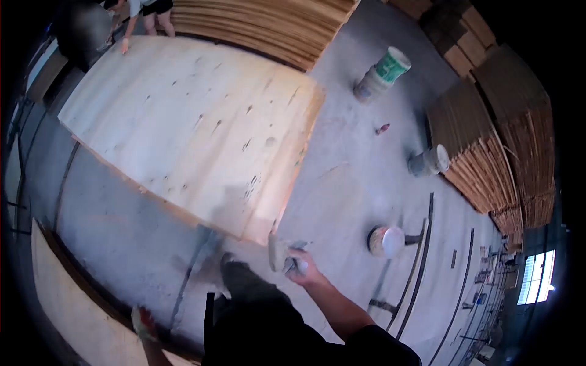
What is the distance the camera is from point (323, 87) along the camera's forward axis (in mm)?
1283

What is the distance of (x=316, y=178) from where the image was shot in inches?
61.13

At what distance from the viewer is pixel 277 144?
105.6 centimetres

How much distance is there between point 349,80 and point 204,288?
8.467ft

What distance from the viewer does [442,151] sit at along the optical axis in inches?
61.28

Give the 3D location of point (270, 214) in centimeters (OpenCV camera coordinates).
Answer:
(-9.8, 16.1, 95.8)

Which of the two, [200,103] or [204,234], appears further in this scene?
[204,234]

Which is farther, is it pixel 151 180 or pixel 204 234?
pixel 204 234

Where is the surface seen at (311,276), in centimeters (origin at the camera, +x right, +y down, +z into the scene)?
(6.0, 24.3, 44.3)

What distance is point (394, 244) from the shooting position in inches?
60.27

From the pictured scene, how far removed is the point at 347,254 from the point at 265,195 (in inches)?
39.10

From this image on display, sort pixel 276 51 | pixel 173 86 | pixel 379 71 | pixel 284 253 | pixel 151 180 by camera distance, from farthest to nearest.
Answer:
pixel 276 51 → pixel 379 71 → pixel 173 86 → pixel 151 180 → pixel 284 253

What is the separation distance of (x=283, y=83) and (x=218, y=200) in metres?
0.875

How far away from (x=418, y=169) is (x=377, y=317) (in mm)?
1720

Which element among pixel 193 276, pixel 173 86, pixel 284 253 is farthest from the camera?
pixel 193 276

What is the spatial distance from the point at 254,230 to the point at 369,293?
1340 mm

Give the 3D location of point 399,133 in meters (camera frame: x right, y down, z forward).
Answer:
(1.392, -0.624, 2.000)

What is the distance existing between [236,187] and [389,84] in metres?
1.750

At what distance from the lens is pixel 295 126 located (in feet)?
3.679

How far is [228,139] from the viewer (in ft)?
3.269

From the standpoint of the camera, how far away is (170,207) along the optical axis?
840 millimetres

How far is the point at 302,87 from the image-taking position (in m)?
1.197

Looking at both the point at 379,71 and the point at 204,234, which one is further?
the point at 379,71
